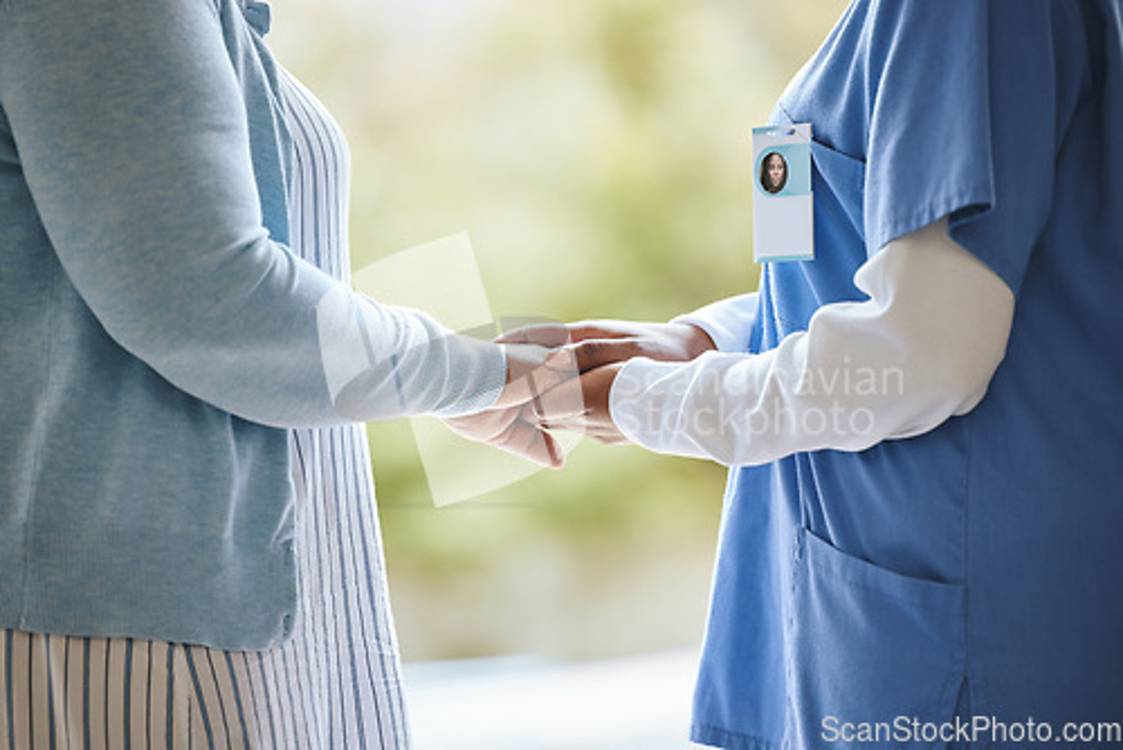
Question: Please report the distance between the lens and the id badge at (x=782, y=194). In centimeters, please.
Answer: 108.7 centimeters

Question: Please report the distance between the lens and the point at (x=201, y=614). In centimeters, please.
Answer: 94.7 centimeters

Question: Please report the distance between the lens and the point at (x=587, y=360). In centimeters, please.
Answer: 121.3 centimeters

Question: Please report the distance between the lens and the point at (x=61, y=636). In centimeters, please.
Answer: 93.6 centimeters

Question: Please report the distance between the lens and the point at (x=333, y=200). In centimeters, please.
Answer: 109.9 centimeters

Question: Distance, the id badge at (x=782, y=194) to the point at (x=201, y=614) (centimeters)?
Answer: 48.0 centimeters

